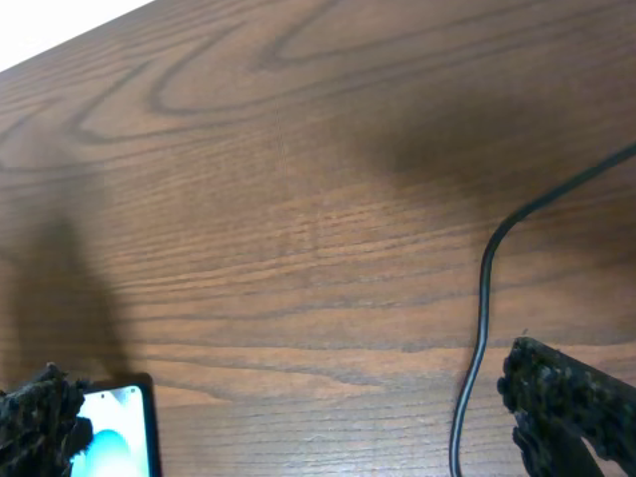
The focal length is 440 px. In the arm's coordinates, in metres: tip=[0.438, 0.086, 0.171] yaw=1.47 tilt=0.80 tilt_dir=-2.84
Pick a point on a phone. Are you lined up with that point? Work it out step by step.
Phone: pixel (119, 409)
Spot straight below the gripper: (385, 377)
Error right in the picture ≈ -0.185 m
Error up in the picture ≈ -0.025 m
Picture right, in the arm's axes = (cos(yaw), sin(yaw)) = (cos(1.47), sin(1.47)) = (0.101, 0.995)
Picture up, in the arm's axes = (-sin(yaw), cos(yaw)) = (-0.995, 0.101)
Move = error right × picture right + error up × picture up = -0.185 × (0.101, 0.995) + (-0.025) × (-0.995, 0.101) = (0.006, -0.187) m
New position = tip + move = (0.438, 0.086) + (0.006, -0.187) = (0.444, -0.101) m
Length of the move = √(0.006² + (-0.187)²) = 0.187 m
Lined up (within 0.02 m)? 0.187 ≥ 0.02, so no
